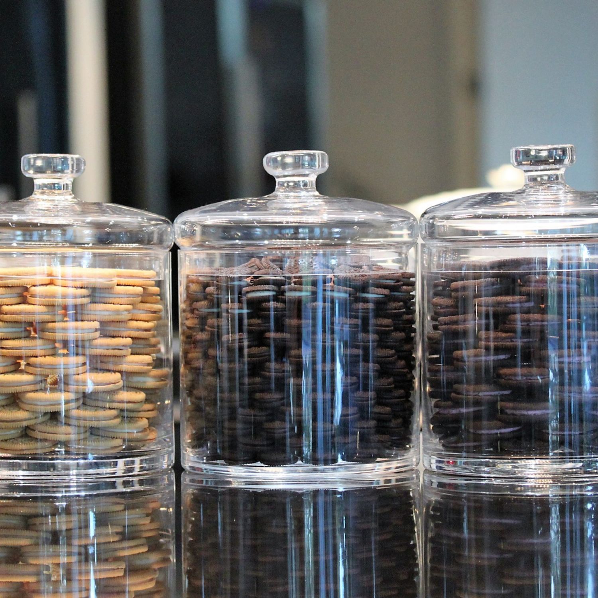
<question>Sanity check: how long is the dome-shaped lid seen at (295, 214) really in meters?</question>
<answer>0.166</answer>
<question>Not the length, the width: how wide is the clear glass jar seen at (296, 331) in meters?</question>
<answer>0.162</answer>
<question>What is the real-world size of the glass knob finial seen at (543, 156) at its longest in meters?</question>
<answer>0.045</answer>
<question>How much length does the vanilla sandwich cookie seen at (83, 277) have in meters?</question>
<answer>0.045</answer>
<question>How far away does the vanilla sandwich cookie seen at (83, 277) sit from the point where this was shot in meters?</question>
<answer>0.940</answer>
